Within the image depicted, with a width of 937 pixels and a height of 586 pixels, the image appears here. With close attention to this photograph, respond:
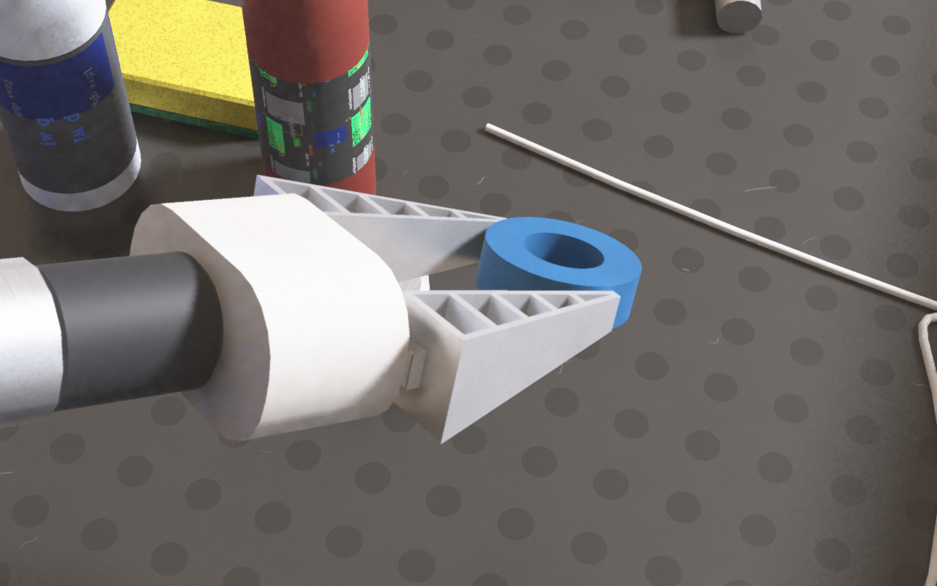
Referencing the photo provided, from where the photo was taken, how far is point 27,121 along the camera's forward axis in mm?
785

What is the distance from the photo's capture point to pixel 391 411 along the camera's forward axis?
77.0 centimetres

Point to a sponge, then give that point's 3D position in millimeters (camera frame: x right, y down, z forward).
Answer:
[186, 62], at (-158, -129, 868)

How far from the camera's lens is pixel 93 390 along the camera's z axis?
1.530 feet

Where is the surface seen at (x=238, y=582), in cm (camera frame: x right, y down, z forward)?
(-10.6, 13.3, 71.4)

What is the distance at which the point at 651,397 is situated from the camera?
77.7cm

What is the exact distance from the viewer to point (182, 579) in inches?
28.12

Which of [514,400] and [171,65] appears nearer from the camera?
[514,400]

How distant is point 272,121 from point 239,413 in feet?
1.027

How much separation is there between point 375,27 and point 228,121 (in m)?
0.118

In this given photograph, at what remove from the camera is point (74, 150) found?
2.636 feet

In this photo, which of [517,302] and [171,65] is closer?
[517,302]

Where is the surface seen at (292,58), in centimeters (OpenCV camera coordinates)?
(-8.3, -11.0, 73.0)

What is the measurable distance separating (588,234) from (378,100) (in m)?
0.307

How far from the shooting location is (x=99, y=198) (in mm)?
839

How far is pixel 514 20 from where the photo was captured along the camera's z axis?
36.78 inches

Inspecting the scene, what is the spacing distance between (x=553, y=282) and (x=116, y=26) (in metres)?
0.418

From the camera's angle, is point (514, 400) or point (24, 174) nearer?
point (514, 400)
